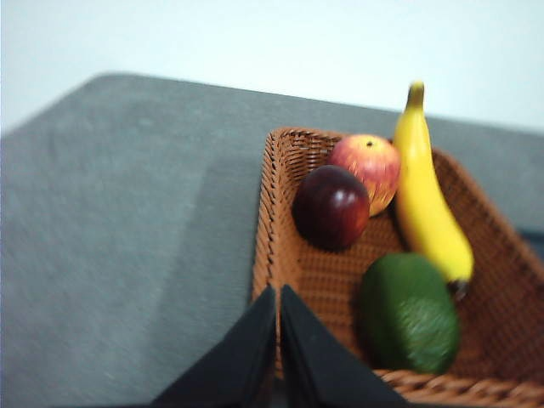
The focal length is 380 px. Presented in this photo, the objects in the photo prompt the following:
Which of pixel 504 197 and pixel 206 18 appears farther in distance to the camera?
pixel 206 18

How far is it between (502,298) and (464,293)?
0.080 feet

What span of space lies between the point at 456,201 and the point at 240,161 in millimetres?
242

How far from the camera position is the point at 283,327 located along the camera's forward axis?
0.10 meters

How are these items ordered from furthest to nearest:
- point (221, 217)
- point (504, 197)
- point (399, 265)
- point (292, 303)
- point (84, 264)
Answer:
point (504, 197), point (221, 217), point (84, 264), point (399, 265), point (292, 303)

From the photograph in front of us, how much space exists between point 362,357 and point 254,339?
183 mm

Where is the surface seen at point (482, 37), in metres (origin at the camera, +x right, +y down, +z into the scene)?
(0.348, -0.285, 0.663)

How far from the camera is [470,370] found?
256 millimetres

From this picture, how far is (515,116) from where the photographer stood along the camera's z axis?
74.0cm

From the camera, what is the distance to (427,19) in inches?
25.50

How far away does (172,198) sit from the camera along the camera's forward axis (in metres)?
0.38

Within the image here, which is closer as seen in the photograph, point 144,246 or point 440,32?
point 144,246

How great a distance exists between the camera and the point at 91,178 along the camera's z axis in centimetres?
38.3

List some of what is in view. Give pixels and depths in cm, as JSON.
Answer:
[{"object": "apple", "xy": [367, 168], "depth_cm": 33.8}, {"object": "avocado", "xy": [409, 313], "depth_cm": 21.8}, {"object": "basket", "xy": [268, 221], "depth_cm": 26.1}, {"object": "banana", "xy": [428, 195], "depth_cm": 33.9}, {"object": "dark fruit", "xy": [331, 206], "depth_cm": 29.9}]

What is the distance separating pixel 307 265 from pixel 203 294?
84 millimetres

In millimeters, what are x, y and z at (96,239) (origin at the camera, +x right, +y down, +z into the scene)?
(-146, 28, 312)

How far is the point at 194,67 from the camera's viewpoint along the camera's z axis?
0.69m

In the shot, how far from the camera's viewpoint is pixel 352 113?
2.259 ft
